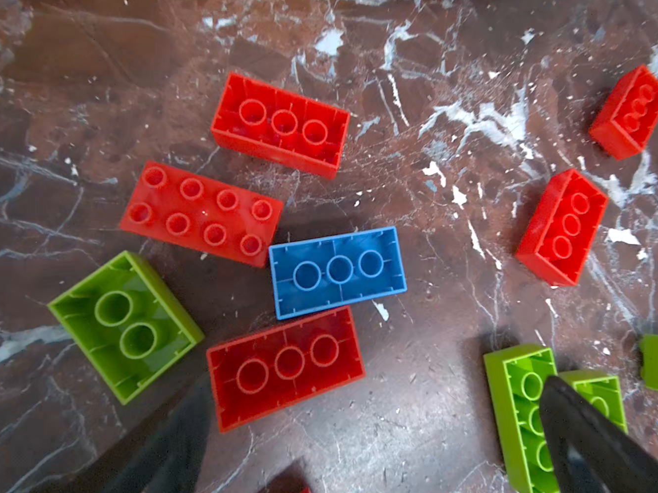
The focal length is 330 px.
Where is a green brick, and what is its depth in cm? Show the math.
Position in the image: (126, 321)
Edges: (90, 274), (164, 371)
Apparent size = sqrt((164 - 90)^2 + (371 - 274)^2) = 122 px
Physical size: about 4.8 cm
Depth = focal length * physical size / apparent size = 330 * 4.8 / 122 = 13.0 cm
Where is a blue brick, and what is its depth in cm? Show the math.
Position in the image: (328, 272)
Edges: (273, 283), (401, 260)
Apparent size = sqrt((401 - 273)^2 + (283 - 260)^2) = 130 px
Physical size: about 6.4 cm
Depth = focal length * physical size / apparent size = 330 * 6.4 / 130 = 16.2 cm
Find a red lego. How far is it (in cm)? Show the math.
Position in the image: (269, 123)
Edges: (218, 106), (343, 148)
Apparent size = sqrt((343 - 218)^2 + (148 - 106)^2) = 132 px
Physical size: about 6.5 cm
Depth = focal length * physical size / apparent size = 330 * 6.5 / 132 = 16.2 cm
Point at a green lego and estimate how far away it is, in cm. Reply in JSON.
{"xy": [520, 366], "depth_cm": 18.6}
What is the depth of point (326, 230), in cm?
19.0
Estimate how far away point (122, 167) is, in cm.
16.9
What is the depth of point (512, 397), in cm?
18.6
